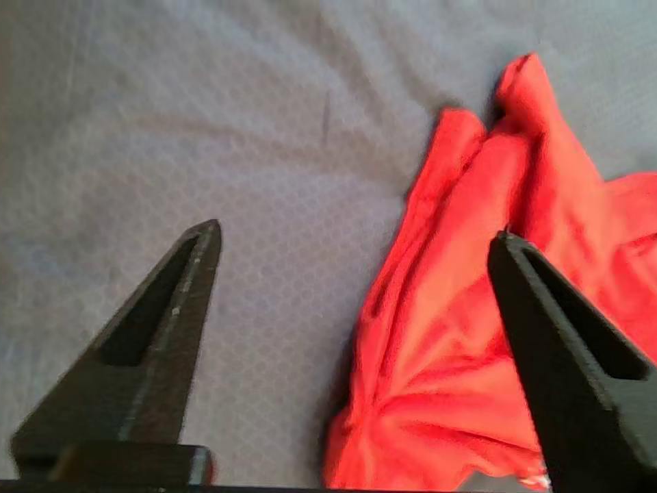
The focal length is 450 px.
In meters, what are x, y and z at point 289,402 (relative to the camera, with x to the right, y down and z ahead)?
(-0.021, 0.083, 0.235)

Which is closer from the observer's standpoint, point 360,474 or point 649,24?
point 360,474

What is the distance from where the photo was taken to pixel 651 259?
1.135ft

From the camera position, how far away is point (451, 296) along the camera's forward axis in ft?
0.81

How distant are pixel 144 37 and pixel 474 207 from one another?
187mm

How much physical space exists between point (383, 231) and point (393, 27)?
0.386 ft

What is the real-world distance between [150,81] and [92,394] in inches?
6.72

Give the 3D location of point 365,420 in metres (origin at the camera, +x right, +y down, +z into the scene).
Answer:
(0.018, 0.087, 0.222)

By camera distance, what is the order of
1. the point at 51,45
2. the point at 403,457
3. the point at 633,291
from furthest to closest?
the point at 633,291
the point at 403,457
the point at 51,45

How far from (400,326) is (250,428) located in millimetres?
93

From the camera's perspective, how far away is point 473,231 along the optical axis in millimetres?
249

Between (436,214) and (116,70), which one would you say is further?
(436,214)

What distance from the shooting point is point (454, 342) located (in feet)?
0.82

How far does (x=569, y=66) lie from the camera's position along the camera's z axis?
33.6 centimetres

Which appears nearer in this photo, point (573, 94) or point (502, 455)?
point (502, 455)

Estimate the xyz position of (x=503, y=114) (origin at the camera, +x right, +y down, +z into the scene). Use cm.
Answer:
(11.7, -8.8, 30.1)

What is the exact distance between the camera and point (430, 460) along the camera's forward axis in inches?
9.29

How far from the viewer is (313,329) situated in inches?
9.39

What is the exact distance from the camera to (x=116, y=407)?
0.07 m

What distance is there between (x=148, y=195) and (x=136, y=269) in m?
0.03

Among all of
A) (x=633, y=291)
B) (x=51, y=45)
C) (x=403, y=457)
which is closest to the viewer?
(x=51, y=45)

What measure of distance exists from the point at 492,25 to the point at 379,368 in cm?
23.7

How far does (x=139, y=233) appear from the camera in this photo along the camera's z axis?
0.657ft
